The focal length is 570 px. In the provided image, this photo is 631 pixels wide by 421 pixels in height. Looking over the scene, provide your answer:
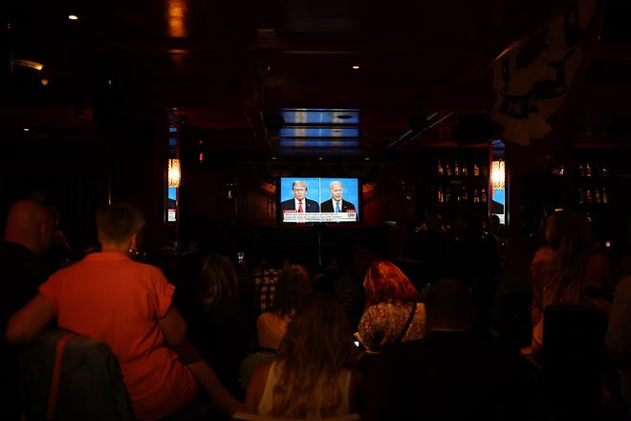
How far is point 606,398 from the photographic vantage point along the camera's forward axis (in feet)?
9.57

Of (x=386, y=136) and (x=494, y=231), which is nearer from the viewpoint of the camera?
(x=494, y=231)

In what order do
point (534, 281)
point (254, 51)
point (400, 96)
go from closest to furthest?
point (534, 281)
point (254, 51)
point (400, 96)

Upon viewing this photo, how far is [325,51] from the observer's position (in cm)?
583

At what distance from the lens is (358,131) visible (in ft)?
37.2

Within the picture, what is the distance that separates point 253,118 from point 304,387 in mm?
7399

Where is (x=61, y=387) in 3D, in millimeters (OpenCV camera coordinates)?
(-846, 591, 1904)

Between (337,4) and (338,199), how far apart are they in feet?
33.4

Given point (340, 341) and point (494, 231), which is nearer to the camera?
point (340, 341)

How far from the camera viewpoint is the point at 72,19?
16.9 ft

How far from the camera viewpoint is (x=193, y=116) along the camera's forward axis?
961cm

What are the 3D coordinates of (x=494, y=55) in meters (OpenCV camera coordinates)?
(1.62, -1.40, 5.15)

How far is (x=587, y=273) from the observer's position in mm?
3309

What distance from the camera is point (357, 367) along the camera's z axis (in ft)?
7.27

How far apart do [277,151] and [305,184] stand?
1139mm

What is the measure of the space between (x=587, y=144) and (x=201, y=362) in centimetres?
1107

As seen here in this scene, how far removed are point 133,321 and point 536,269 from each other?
2.38m

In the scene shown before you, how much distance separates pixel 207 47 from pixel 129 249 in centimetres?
397

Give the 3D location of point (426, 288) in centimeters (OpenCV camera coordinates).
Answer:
(82, 57, 421)

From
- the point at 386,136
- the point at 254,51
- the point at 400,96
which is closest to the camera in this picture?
the point at 254,51

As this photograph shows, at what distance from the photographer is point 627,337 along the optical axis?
2459mm

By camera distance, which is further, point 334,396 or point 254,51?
point 254,51

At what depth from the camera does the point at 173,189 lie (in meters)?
10.2
